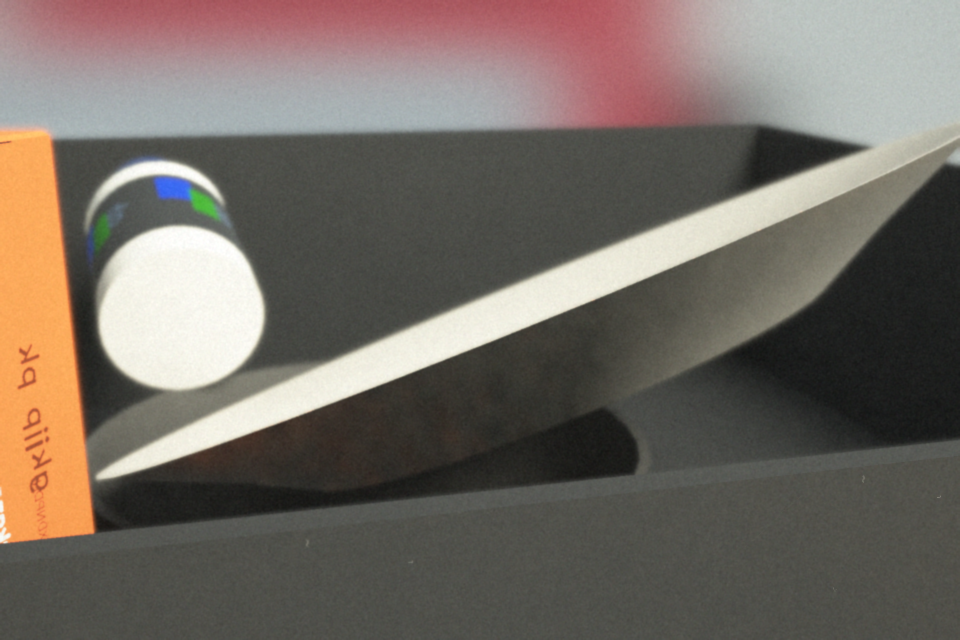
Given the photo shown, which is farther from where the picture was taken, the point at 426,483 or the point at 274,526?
the point at 426,483

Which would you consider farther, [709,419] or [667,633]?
[709,419]

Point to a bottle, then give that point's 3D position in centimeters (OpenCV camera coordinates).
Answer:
(170, 277), at (-9.4, -1.3, 36.3)

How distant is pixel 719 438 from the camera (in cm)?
49.7

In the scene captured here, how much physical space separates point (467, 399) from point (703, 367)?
386mm

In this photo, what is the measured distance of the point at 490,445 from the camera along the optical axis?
0.817 ft

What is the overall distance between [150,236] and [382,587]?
0.819 feet

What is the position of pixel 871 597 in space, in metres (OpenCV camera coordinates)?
(0.053, 0.038, 0.164)

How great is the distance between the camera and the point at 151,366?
0.375 meters

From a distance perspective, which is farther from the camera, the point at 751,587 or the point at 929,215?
the point at 929,215

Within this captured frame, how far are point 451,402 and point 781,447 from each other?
0.297 m

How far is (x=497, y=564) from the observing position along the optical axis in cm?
14.6

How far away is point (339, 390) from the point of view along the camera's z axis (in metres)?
0.388

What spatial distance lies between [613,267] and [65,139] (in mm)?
236

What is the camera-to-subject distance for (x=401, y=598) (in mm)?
143

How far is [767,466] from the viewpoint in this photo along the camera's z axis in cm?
15.7

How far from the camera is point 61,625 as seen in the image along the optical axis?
0.132 metres

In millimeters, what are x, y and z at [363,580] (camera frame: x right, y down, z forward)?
(-14, 31, 141)
